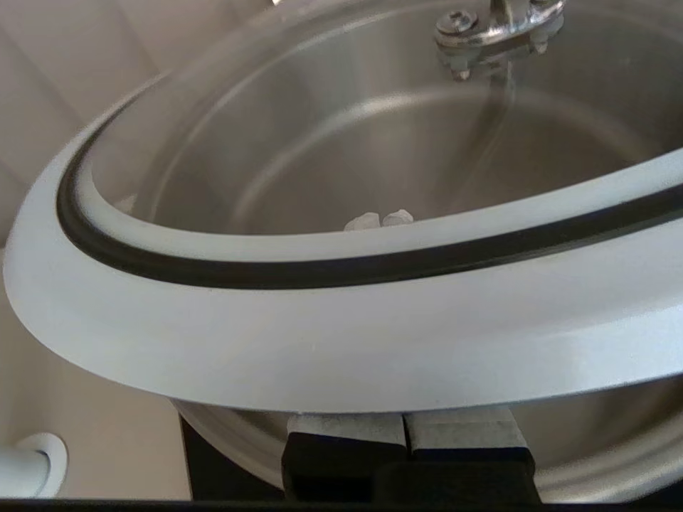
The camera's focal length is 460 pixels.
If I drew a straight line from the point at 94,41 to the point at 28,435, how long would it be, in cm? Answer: approx 29.5cm
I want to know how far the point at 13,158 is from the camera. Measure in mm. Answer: The depth is 391mm.
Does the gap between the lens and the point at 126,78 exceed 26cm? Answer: yes
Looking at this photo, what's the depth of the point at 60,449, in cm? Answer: Its depth is about 31.2cm.
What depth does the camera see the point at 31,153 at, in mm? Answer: Somewhere near 394mm.
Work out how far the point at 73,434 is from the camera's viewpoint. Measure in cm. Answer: The point at 73,434 sits about 31.8cm away.
